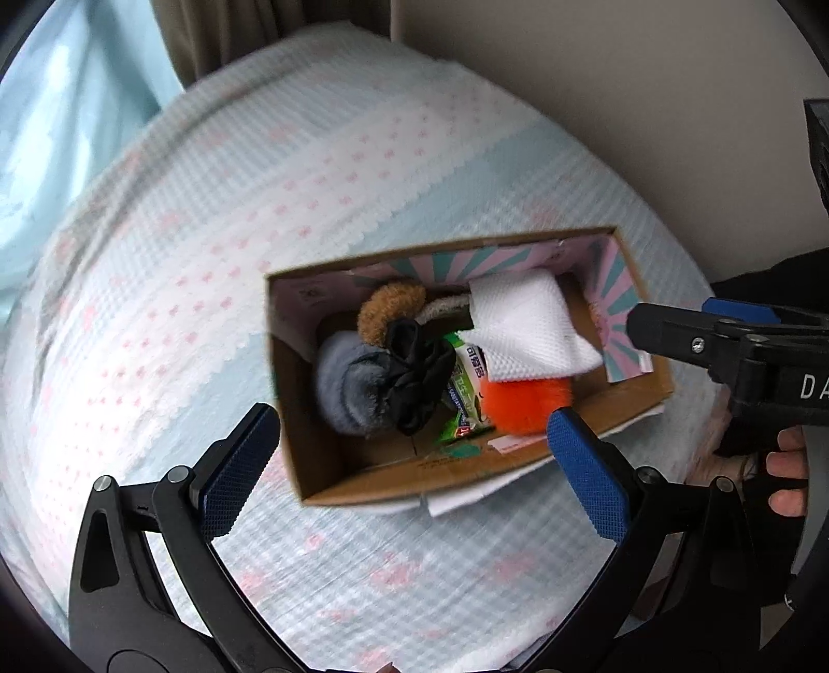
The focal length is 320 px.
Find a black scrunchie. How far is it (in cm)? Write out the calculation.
Location: (421, 365)
Endpoints: (416, 431), (421, 326)
Apparent size = √((421 - 416)² + (431 - 326)²) = 105 px
Real size ≈ 8.0 cm
Distance from the camera = focal length · real size / apparent size = 320 · 8.0 / 105 = 24.4 cm
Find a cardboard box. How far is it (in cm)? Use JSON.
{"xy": [312, 302], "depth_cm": 27.4}
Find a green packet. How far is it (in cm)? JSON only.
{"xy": [470, 367], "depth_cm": 26.1}
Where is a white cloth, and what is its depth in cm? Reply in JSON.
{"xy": [525, 335], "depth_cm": 24.3}
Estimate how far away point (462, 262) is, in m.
0.26
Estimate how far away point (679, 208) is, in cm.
44.0
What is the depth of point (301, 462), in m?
0.20
